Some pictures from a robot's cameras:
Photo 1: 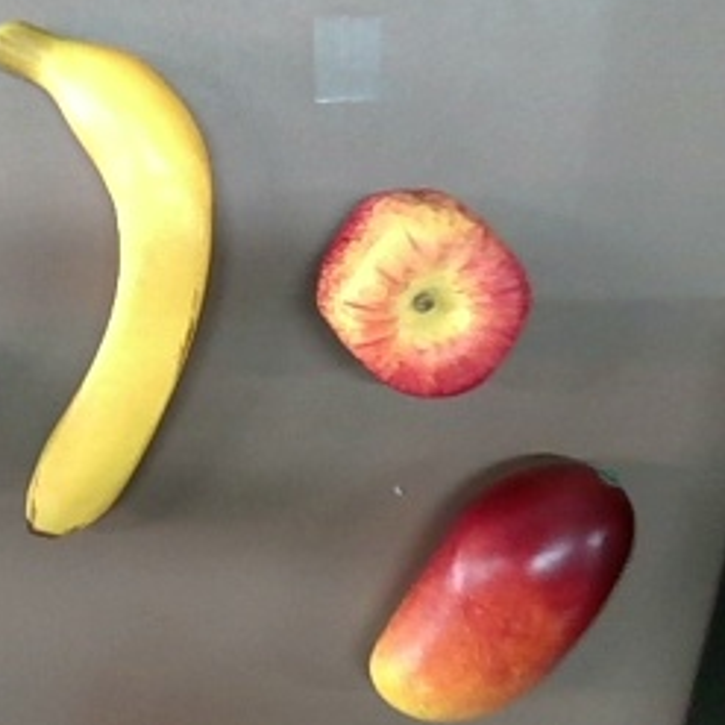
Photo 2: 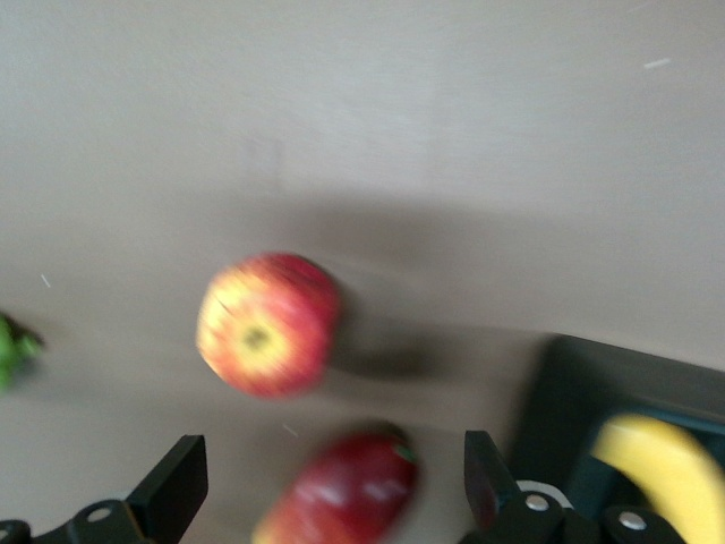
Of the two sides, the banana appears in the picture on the right.
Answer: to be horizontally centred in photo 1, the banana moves right.
